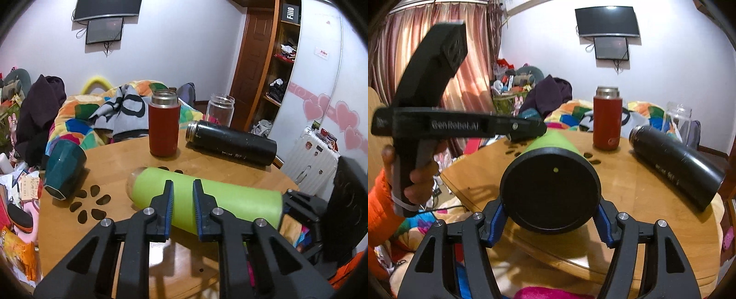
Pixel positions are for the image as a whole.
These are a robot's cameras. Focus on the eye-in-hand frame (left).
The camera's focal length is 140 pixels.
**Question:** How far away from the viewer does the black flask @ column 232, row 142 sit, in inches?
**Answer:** The black flask @ column 232, row 142 sits about 11.3 inches away.

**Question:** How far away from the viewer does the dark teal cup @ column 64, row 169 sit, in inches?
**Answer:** The dark teal cup @ column 64, row 169 sits about 6.2 inches away.

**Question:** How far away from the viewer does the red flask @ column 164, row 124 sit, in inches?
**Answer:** The red flask @ column 164, row 124 sits about 9.7 inches away.

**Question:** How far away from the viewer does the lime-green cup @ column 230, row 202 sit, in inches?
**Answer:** The lime-green cup @ column 230, row 202 sits about 4.4 inches away.

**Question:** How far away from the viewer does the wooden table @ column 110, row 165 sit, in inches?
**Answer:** The wooden table @ column 110, row 165 sits about 10.0 inches away.

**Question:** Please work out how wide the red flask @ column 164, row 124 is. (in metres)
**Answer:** 0.059 metres wide.

